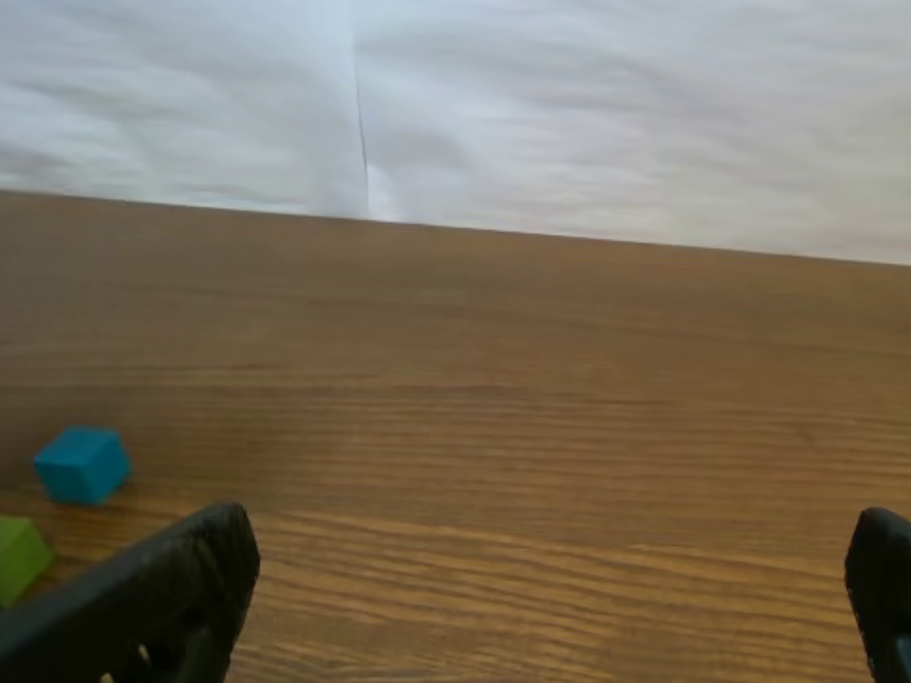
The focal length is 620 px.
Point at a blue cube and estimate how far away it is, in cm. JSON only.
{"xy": [82, 465], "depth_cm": 30.5}
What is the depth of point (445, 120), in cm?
58.7
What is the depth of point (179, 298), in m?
0.49
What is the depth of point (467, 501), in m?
0.33
